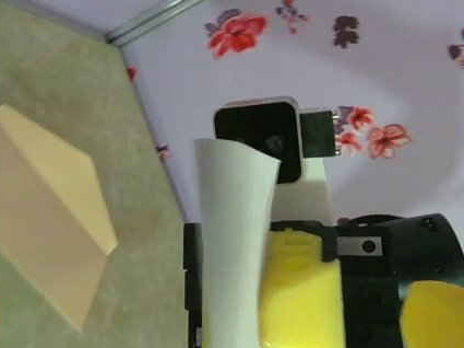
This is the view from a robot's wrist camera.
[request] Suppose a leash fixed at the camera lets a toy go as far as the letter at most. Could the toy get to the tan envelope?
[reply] no
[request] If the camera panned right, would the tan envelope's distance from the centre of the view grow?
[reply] yes
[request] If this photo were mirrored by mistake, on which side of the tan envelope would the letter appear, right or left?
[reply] left
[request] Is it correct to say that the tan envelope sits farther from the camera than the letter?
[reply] yes
